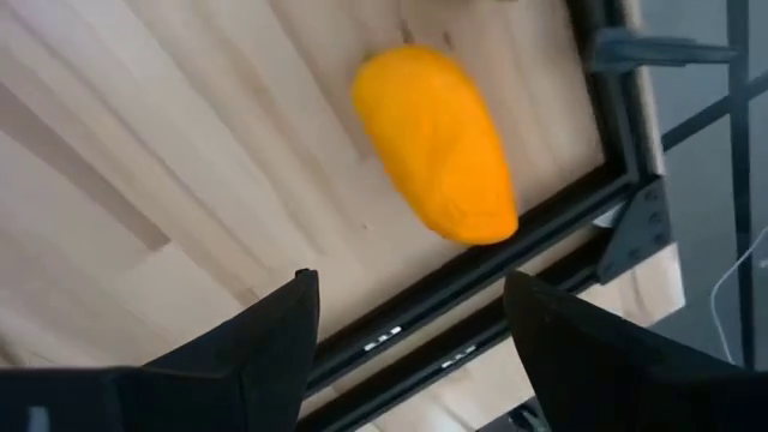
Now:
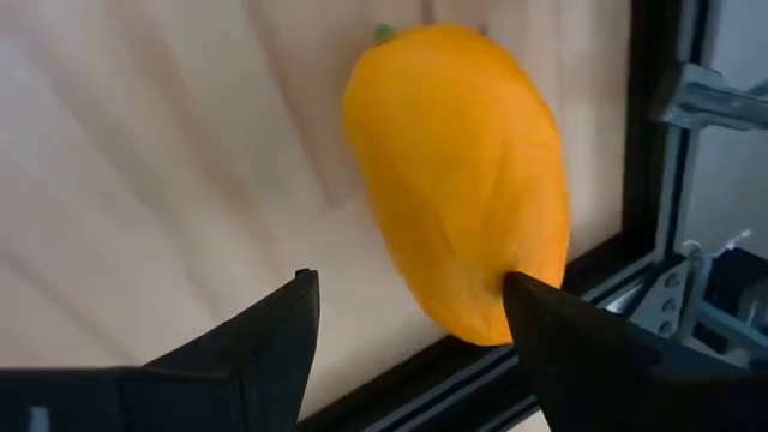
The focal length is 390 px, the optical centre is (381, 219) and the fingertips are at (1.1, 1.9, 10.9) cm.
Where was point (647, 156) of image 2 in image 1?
[603, 100]
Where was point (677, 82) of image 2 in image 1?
[594, 43]
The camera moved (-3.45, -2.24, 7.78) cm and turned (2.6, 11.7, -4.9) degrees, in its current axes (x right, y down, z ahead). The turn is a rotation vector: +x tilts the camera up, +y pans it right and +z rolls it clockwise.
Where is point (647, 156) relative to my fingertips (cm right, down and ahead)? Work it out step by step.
In image 1: (603, 100)
Lens distortion: small
With the camera's turn undone = (603, 100) rotated by (-2.6, -11.7, 4.9) degrees = (513, 143)
Shift in x = 513 - 647 = -134 px
Pixels from centre = 513 - 381 = 132 px
Depth = (focal length · move right - pixels from centre · move ahead) / shift = (390 · (-3.45) - 132 · 7.78) / (-134) = (-1345.5 - 1026.96) / (-134) = -2372.46 / (-134) = 17.7 cm
Right of the camera ≈ 12.2 cm
Down from the camera ≈ -2.9 cm
From the fingertips = (right, down, depth) - fingertips = (12.2, -2.9, 17.7) - (1.1, 1.9, 10.9) = (11.1, -4.8, 6.8) cm
Between the fingers? no
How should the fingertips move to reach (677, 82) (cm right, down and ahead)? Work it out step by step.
In image 1: (594, 43)
Lens distortion: small
With the camera's turn undone = (594, 43) rotated by (-2.6, -11.7, 4.9) degrees = (509, 91)
Shift in x = 509 - 677 = -168 px
Pixels from centre = 509 - 381 = 128 px
Depth = (focal length · move right - pixels from centre · move ahead) / shift = (390 · (-3.45) - 128 · 7.78) / (-168) = (-1345.5 - 995.84) / (-168) = -2341.34 / (-168) = 13.9 cm
Right of the camera = (x - centre x) · depth / focal length = (677 - 381) · 13.9 / 390 = 10.5 cm
Down from the camera = (y - centre y) · depth / focal length = (82 - 219) · 13.9 / 390 = -4.9 cm
From the fingertips = (right, down, depth) - fingertips = (10.5, -4.9, 13.9) - (1.1, 1.9, 10.9) = (9.4, -6.8, 3.0) cm
Between the fingers? no
